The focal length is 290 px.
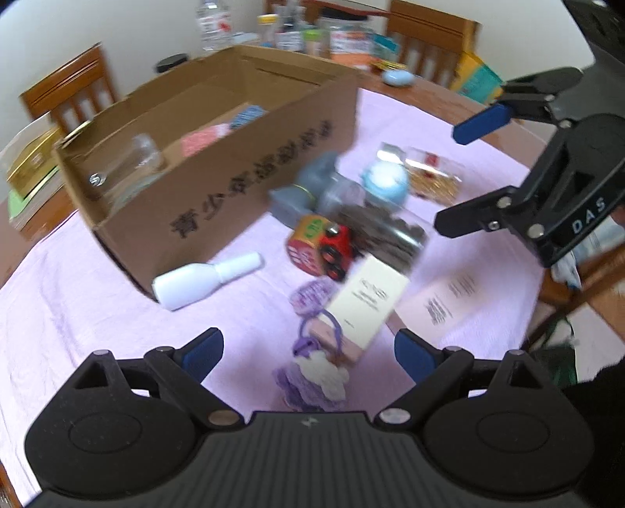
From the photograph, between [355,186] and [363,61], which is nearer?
[355,186]

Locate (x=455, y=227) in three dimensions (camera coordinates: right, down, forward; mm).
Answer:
(82, -20, 147)

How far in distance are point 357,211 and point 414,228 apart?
48 mm

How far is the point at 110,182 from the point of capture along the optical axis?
0.928 feet

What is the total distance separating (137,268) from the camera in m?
0.191

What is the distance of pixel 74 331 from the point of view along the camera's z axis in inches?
8.43

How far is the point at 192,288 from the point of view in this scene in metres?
0.222

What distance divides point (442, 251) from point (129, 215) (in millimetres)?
261

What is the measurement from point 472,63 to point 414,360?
1.060m

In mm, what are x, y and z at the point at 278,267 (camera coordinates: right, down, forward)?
(-26, 4, 251)

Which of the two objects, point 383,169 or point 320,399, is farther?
point 383,169

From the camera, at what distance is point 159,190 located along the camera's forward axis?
172 millimetres

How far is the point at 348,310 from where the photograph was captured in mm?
204

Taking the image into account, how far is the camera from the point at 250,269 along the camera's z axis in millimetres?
244

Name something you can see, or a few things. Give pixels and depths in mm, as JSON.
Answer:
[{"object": "cardboard box", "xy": [234, 184], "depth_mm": 226}, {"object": "grey toy", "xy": [301, 192], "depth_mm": 248}, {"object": "red toy car", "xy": [336, 250], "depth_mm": 207}, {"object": "cream card box", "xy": [367, 301], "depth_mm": 208}, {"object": "paper sheet", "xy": [445, 301], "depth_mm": 200}, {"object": "white bottle", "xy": [203, 279], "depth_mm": 224}]

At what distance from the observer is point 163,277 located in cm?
21.1

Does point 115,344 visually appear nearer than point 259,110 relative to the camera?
Yes

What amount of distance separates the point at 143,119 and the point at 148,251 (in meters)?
0.236
